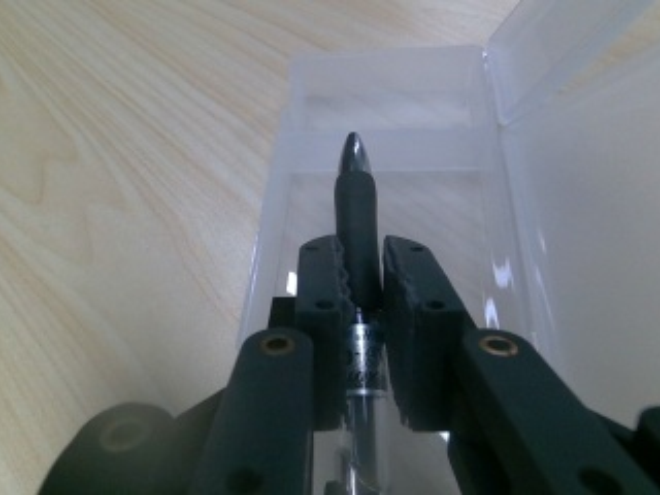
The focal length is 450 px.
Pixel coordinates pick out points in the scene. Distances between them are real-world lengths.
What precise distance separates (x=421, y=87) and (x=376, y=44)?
0.041m

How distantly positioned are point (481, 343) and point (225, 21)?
216 mm

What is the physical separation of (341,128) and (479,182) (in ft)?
0.185

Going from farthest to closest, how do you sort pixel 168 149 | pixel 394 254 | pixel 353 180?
pixel 168 149, pixel 353 180, pixel 394 254

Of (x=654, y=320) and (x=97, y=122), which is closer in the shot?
(x=654, y=320)

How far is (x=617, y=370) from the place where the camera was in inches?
4.70

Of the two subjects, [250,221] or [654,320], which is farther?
[250,221]

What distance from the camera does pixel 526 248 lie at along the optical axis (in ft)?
0.461

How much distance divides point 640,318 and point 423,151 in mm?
85

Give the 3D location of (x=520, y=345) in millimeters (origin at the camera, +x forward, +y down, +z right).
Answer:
(70, 15, 30)

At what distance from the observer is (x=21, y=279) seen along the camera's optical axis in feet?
0.507

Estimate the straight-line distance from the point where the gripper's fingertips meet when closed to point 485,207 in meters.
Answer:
0.062

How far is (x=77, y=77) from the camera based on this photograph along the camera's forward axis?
0.214 metres

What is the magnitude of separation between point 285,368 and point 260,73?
0.551ft

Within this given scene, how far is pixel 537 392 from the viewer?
0.195 feet

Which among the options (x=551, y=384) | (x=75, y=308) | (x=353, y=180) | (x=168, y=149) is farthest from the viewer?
(x=168, y=149)

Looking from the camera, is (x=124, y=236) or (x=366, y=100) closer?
(x=124, y=236)

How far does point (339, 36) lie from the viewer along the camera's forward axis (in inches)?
8.21

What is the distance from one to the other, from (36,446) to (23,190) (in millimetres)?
104

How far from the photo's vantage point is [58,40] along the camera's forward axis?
0.233 metres

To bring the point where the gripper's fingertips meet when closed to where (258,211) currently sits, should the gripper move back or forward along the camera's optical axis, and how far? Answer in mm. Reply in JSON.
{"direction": "forward", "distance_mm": 46}

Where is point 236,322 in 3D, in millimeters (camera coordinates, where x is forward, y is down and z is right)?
(137, 23, -29)

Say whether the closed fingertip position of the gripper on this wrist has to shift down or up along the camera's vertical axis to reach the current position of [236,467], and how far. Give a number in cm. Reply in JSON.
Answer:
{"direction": "down", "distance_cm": 1.7}

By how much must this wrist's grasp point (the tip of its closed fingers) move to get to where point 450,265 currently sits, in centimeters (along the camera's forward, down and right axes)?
(2.8, -0.1, 3.1)

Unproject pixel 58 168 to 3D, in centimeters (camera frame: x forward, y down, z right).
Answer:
(18.2, -3.3, -11.2)

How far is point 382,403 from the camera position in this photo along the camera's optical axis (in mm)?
88

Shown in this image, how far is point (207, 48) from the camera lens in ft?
0.705
